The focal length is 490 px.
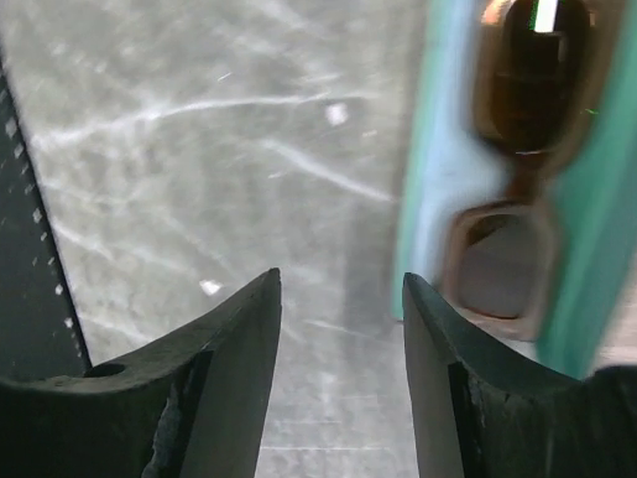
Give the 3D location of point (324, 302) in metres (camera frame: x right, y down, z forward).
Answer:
(0.003, 0.031, 0.242)

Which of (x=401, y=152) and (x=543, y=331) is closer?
(x=401, y=152)

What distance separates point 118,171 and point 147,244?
3.7 cm

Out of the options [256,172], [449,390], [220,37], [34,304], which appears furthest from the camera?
[34,304]

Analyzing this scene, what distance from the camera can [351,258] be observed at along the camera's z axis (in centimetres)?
22.8

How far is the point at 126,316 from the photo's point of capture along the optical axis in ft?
0.85

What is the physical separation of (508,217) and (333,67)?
0.318 ft

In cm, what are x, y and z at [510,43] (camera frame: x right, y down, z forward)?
(7.1, -7.2, 17.3)

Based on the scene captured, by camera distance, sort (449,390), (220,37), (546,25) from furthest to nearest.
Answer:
(220,37)
(546,25)
(449,390)

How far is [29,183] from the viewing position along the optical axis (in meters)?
0.23

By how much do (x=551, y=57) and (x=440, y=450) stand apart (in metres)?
0.15

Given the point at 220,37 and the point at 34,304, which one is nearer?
the point at 220,37

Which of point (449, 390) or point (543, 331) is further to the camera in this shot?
point (543, 331)

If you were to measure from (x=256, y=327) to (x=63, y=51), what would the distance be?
0.498ft

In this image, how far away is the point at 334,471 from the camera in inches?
11.91

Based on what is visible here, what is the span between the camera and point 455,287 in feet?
0.74

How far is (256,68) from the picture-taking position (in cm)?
19.1

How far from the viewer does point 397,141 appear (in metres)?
0.20

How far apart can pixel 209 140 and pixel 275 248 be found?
57 mm

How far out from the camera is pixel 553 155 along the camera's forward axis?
188 mm

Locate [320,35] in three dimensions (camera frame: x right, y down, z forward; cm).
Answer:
(0.1, -7.7, 18.2)

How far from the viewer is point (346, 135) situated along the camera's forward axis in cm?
20.0

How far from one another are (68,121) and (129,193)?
1.49 inches
